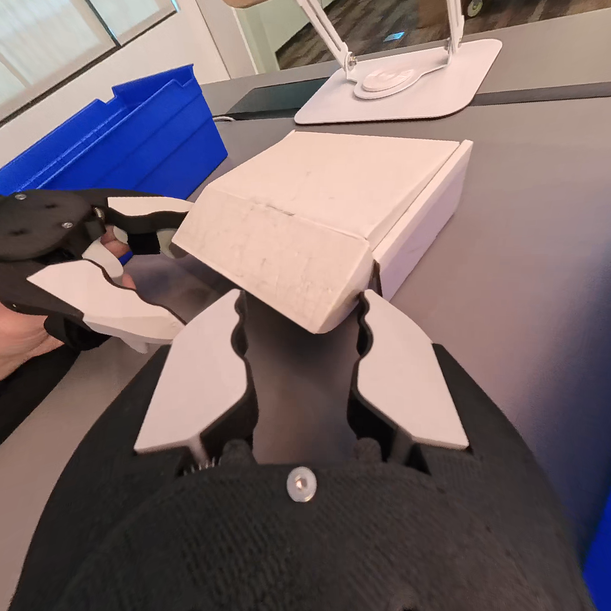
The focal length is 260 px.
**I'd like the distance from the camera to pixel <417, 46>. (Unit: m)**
0.375 m from the camera.

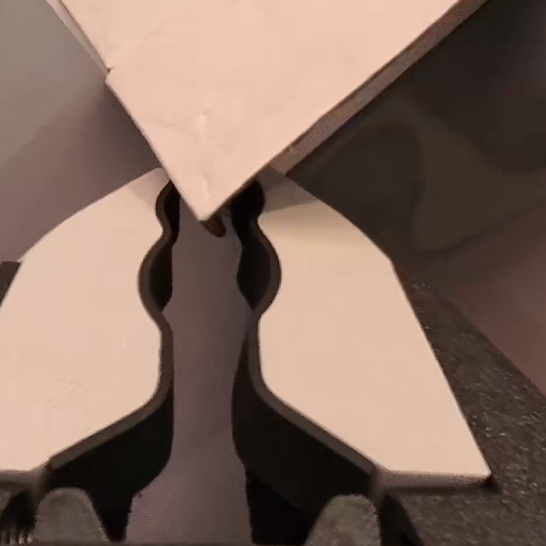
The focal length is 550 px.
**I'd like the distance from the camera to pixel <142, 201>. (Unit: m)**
0.108 m from the camera.

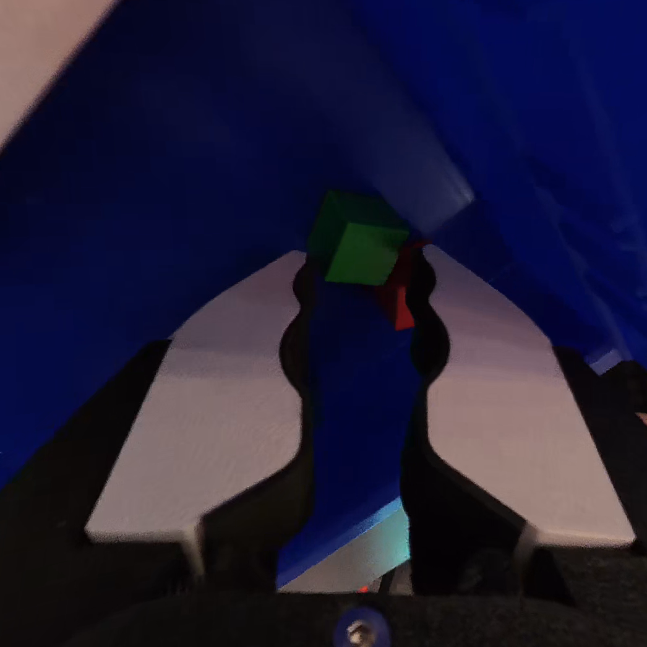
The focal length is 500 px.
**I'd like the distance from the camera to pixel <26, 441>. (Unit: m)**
0.184 m from the camera.

